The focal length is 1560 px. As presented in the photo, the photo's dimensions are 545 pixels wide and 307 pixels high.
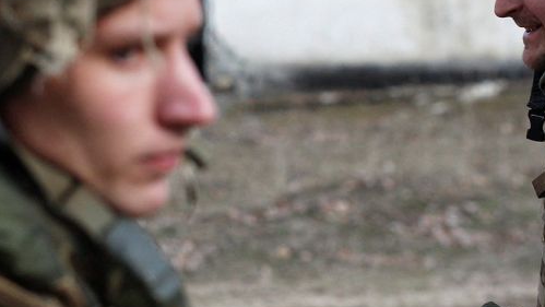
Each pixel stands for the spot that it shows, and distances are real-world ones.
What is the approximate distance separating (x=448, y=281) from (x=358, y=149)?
3.68 m

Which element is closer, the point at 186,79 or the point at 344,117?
the point at 186,79

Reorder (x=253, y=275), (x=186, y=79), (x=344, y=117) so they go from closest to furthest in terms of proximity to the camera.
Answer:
1. (x=186, y=79)
2. (x=253, y=275)
3. (x=344, y=117)

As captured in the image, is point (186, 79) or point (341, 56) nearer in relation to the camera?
point (186, 79)

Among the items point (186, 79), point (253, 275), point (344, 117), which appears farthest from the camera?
point (344, 117)

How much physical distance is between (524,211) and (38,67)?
9875 millimetres

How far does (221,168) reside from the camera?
42.8 feet

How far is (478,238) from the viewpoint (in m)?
10.9

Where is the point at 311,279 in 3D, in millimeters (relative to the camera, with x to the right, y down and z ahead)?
(260, 831, 10274)

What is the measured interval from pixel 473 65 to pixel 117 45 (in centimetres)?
1550

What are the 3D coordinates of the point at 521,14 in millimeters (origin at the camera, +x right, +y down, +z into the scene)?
(572, -319, 3564)

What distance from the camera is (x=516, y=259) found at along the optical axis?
1045cm

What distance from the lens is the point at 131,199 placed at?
1872 mm

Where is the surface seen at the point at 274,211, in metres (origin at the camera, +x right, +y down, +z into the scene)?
(0.02, 0.43, 11.49)

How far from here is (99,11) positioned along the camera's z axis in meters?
1.80

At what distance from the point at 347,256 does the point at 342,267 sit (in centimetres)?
18

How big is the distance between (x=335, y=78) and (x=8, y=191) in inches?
605

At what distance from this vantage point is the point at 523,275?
1004cm

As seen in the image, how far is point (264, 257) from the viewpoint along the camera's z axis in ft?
35.0

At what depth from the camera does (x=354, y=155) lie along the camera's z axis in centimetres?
1338

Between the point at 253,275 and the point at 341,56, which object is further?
the point at 341,56

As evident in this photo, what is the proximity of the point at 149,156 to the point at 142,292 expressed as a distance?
16cm

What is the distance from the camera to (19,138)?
6.02ft
